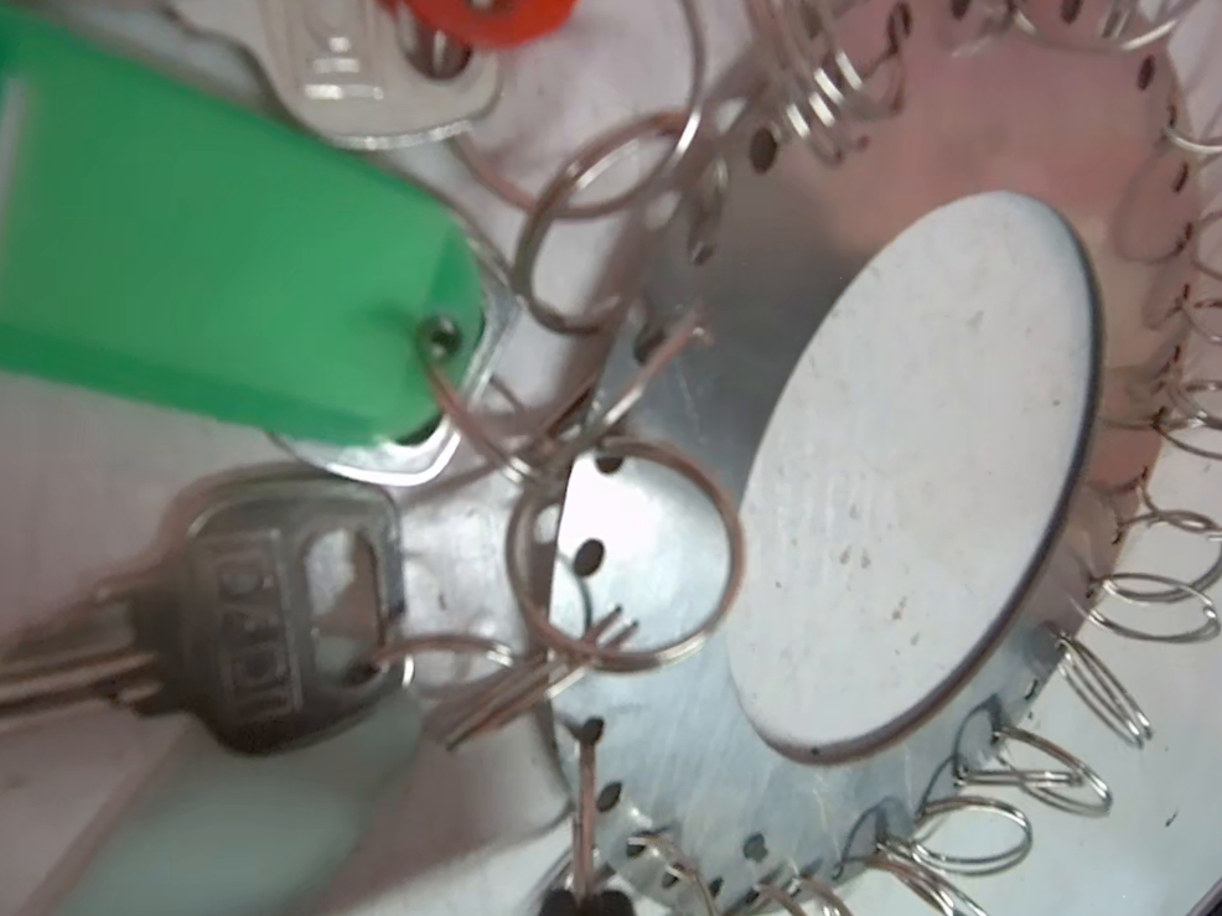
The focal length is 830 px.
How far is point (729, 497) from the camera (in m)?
0.10
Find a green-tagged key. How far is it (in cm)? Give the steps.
Position in the image: (57, 218)
Opposite edges: (45, 377), (175, 82)
Apparent size = √((175 - 45)² + (377 - 82)²) = 322 px
Actual size ≈ 2.2 cm
Distance from the camera = focal length × actual size / apparent size = 830 × 2.2 / 322 = 5.7 cm
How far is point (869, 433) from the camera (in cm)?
11.8
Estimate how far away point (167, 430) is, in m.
0.07
